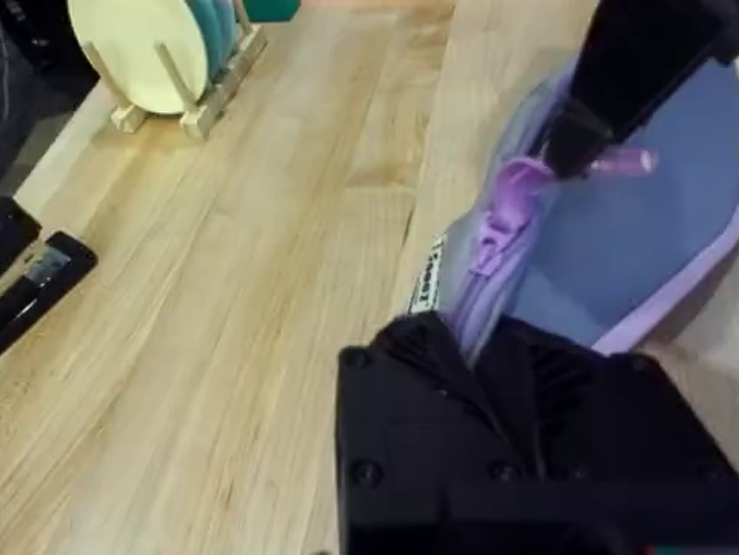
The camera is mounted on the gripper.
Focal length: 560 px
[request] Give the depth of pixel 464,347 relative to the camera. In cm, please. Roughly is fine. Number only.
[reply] 18
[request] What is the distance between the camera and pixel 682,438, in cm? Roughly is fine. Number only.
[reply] 14
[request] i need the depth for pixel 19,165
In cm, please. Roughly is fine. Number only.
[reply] 189
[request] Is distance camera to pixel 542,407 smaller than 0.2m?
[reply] yes
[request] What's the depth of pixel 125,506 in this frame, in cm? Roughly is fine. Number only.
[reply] 26
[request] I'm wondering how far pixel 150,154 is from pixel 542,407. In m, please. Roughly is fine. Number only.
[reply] 0.37
